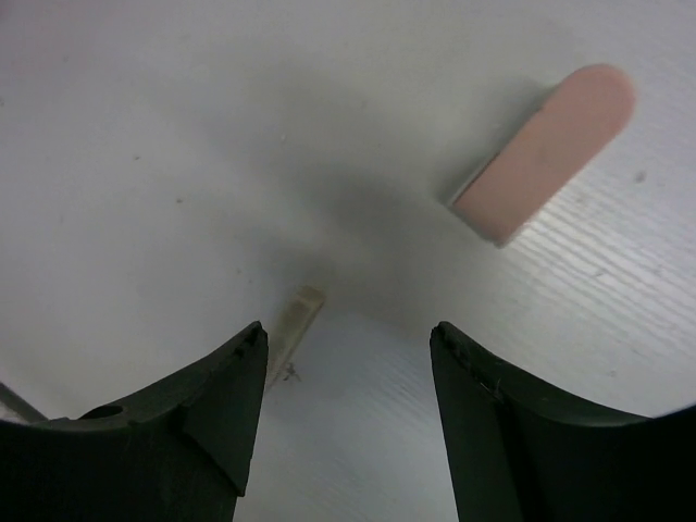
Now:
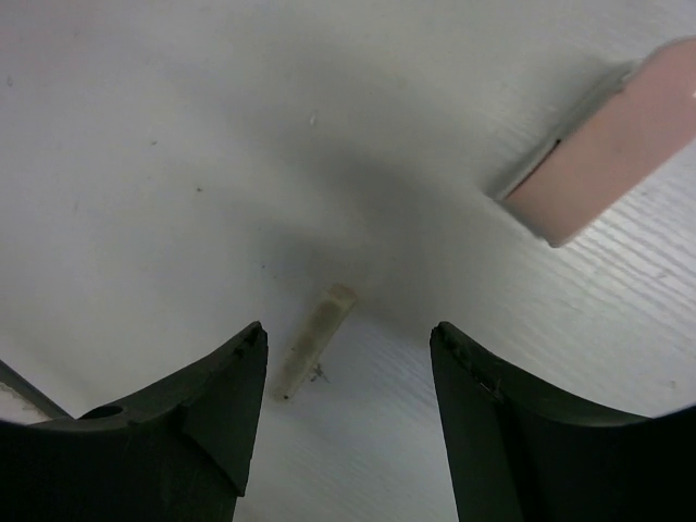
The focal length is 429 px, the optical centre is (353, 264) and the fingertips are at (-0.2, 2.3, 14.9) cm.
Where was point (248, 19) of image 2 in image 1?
[228, 45]
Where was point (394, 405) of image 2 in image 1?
[364, 403]
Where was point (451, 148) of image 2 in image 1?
[407, 160]
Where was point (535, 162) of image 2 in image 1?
[477, 172]
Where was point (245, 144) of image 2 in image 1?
[223, 159]
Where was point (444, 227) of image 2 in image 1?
[402, 232]
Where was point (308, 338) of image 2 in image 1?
[279, 338]
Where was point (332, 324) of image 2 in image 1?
[302, 324]
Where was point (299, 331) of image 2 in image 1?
[271, 331]
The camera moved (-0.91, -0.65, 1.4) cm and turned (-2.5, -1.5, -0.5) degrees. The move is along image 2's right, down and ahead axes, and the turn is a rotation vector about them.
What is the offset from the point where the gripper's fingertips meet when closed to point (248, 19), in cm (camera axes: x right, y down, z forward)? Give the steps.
Match in image 1: (228, 45)
Lens distortion: small
Without the rotation = (228, 45) rotated by (2.5, 1.5, 0.5) degrees = (239, 22)
Disparity in x = 239 - 248 = -9 px, too small to triangulate
Depth ≈ 17.0 cm
Right of the camera = (x - centre x) * depth / focal length = (248 - 353) * 17.0 / 429 = -4.2 cm
Down from the camera = (y - centre y) * depth / focal length = (19 - 264) * 17.0 / 429 = -9.7 cm
Offset = (right, down, depth) - fingertips = (-4.2, -9.7, 17.0) - (-0.2, 2.3, 14.9) = (-4.0, -12.0, 2.1) cm
Would closing now pinch that exact spot? no
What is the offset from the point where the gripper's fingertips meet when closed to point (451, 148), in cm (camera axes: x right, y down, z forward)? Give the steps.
Match in image 1: (407, 160)
Lens distortion: small
Without the rotation = (407, 160) rotated by (2.5, 1.5, 0.5) degrees = (420, 140)
Disparity in x = 420 - 451 = -31 px
Pixels from centre = 420 - 353 = 67 px
Depth = (focal length * move right - pixels from centre * move ahead) / disparity = (429 * (-0.91) - 67 * 1.4) / (-31) = (-390.39 - 93.8) / (-31) = -484.19 / (-31) = 15.6 cm
Right of the camera = (x - centre x) * depth / focal length = (451 - 353) * 15.6 / 429 = 3.6 cm
Down from the camera = (y - centre y) * depth / focal length = (148 - 264) * 15.6 / 429 = -4.2 cm
Offset = (right, down, depth) - fingertips = (3.6, -4.2, 15.6) - (-0.2, 2.3, 14.9) = (3.8, -6.5, 0.7) cm
Would closing now pinch that exact spot? no
